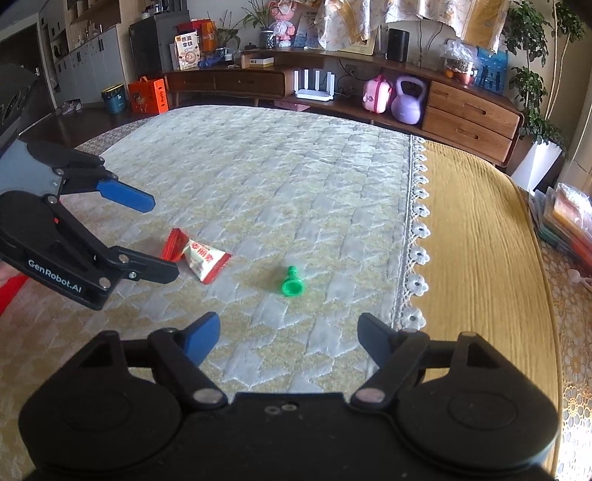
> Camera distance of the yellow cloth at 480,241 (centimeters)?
24.7 cm.
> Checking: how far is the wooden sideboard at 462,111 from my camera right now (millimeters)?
It's 1051 mm away.
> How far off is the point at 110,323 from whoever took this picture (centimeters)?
It's 18.5 cm away.
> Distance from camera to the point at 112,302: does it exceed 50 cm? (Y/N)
N
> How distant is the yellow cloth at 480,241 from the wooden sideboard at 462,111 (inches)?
Estimated: 49.1 in.
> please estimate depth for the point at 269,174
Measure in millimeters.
Maybe 320 mm.
